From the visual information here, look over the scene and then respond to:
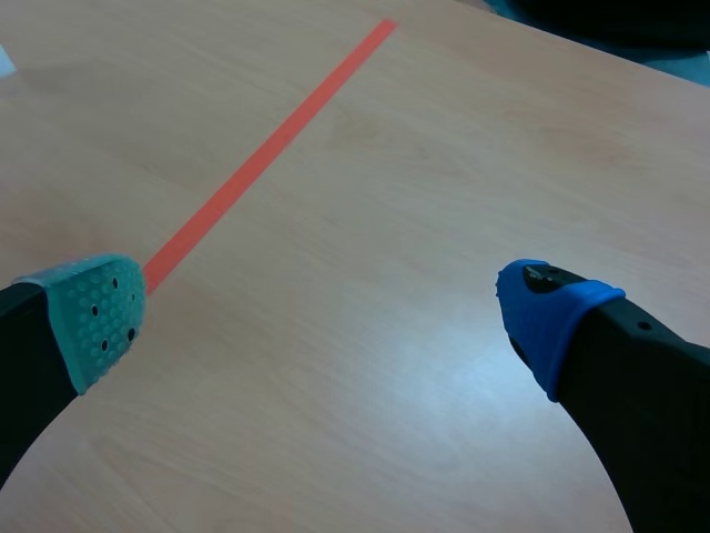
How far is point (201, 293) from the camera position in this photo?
32.2 centimetres

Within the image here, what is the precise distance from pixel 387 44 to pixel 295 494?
0.456m

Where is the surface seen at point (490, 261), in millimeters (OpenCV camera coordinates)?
(105, -3, 353)

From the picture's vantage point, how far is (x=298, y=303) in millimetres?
324

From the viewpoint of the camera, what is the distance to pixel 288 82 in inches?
17.58

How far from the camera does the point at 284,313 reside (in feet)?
1.046

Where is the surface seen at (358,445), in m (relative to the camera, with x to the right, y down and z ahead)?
(-0.002, 0.116, 0.277)

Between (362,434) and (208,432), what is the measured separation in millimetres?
98

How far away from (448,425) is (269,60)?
0.401 m

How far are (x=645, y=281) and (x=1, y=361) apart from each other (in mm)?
406

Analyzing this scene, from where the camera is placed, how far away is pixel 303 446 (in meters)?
0.274

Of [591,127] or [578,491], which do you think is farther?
[591,127]

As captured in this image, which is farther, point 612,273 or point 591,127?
point 591,127

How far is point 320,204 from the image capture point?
1.216 feet

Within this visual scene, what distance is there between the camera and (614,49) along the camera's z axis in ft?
2.066

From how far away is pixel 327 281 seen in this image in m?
0.334

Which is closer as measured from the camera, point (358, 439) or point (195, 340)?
point (358, 439)

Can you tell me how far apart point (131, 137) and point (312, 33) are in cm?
23.3

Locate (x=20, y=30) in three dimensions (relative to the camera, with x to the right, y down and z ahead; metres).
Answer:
(-0.367, -0.252, 0.461)

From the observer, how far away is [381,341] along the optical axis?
1.027ft

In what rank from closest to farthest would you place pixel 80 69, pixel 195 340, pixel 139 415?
1. pixel 139 415
2. pixel 195 340
3. pixel 80 69

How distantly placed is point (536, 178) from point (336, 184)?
0.610ft

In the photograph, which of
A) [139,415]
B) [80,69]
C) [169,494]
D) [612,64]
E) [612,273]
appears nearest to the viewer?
[169,494]
